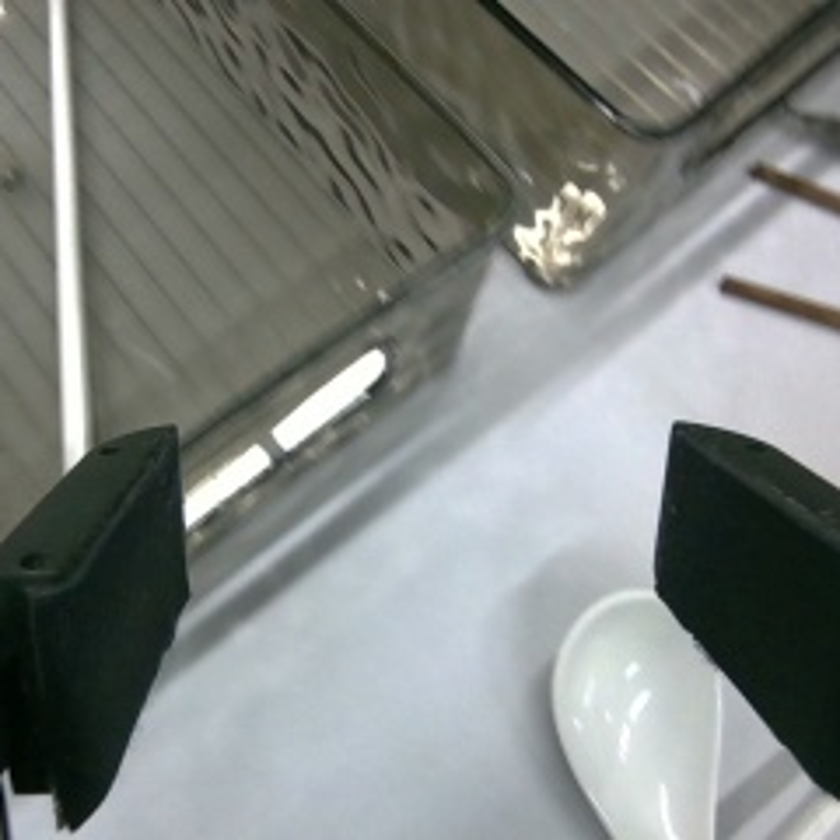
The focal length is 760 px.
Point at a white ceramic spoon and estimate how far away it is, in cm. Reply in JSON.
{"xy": [635, 687], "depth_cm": 18.4}
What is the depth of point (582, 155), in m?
0.171
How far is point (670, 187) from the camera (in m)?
0.203
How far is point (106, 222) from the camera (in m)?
0.231
